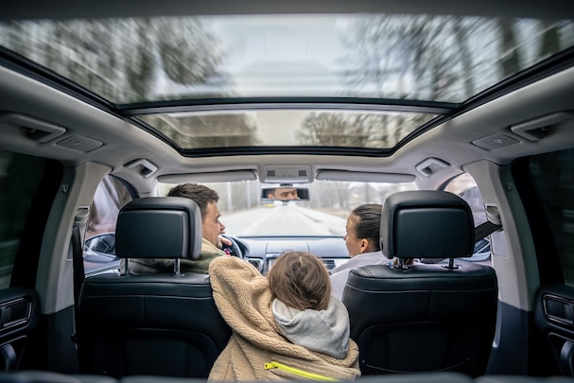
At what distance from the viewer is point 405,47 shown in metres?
1.95

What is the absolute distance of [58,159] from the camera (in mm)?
2944

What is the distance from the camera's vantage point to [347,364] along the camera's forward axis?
1770 millimetres

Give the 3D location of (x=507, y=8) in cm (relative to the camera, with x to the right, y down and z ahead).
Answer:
(89, -74, 153)

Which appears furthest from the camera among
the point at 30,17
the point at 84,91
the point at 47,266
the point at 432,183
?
the point at 432,183

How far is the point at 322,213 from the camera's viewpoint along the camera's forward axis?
544 centimetres

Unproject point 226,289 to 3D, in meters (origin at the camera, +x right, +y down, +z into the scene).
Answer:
(-0.31, 0.51, 1.96)

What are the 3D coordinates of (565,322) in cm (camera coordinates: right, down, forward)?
(196, 92, 268)

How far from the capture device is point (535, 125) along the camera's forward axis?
227 centimetres

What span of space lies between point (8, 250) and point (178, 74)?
82.9 inches

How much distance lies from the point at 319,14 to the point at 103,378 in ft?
4.92

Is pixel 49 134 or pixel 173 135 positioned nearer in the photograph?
pixel 49 134

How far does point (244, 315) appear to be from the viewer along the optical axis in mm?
1850

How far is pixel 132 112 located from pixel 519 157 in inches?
116

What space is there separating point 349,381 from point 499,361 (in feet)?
10.3

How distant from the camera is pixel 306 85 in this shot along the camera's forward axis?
239 centimetres

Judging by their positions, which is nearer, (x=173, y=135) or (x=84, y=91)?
(x=84, y=91)

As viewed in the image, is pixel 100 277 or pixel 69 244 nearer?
pixel 100 277

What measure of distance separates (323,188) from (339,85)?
8.39 ft

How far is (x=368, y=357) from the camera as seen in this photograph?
2324mm

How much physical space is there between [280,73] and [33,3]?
1.19 m

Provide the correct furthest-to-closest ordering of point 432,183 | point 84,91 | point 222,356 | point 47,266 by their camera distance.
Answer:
point 432,183 → point 47,266 → point 84,91 → point 222,356

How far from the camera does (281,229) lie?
595cm
